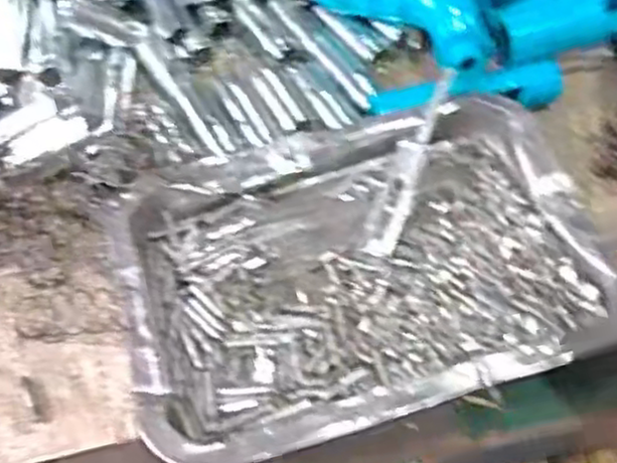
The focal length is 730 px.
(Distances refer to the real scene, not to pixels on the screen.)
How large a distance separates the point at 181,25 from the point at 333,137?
14.9 centimetres

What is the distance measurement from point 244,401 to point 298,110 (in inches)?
8.12

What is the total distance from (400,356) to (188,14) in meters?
0.290

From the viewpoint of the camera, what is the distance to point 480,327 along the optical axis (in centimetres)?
37.6

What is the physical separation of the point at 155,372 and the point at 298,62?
0.821 feet

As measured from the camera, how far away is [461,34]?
0.469 metres

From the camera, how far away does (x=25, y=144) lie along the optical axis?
461 mm

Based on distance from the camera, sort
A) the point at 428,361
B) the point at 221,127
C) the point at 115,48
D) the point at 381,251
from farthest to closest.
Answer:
the point at 115,48 → the point at 221,127 → the point at 381,251 → the point at 428,361

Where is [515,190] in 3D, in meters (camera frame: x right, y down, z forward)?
(0.121, -0.023, 0.428)

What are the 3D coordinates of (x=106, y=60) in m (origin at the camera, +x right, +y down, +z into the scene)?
(-0.141, -0.118, 0.520)

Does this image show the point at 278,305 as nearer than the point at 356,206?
Yes

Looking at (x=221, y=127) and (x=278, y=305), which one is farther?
(x=221, y=127)

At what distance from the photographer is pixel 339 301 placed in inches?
15.84

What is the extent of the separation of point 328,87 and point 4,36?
233mm

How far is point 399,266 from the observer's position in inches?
16.18

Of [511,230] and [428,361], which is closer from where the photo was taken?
[428,361]

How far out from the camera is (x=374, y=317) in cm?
39.4

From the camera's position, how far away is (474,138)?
0.458 meters

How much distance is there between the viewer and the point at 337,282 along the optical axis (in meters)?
0.410

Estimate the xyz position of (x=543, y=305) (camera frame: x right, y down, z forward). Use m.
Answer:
(0.122, 0.039, 0.377)

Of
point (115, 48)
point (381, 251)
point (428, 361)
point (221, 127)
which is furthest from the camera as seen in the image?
point (115, 48)

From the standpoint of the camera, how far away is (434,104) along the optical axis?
0.446m

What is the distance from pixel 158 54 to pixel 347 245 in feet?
0.667
